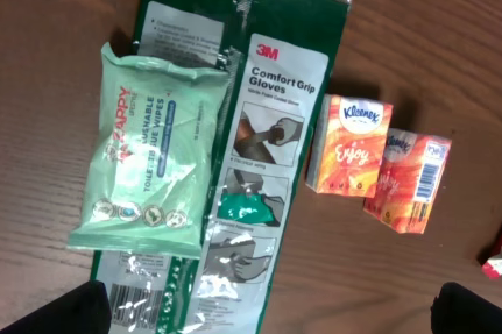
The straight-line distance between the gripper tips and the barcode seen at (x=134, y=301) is 21.2 centimetres.
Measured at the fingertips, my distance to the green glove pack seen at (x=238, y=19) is 21.0 centimetres.
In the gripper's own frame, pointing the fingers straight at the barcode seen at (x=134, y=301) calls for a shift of 9.7 centimetres to the left and 13.4 centimetres down.
